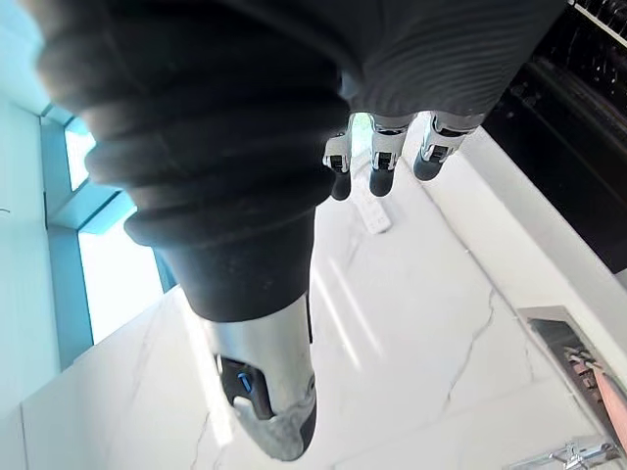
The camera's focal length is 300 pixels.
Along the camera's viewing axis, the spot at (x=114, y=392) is 87.9cm out.
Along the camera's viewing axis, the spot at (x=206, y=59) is 4.7cm out.
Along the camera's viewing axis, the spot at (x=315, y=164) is 6.3cm out.
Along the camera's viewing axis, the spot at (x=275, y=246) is 6.3cm out.
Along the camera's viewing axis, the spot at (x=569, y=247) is 32.0cm out.
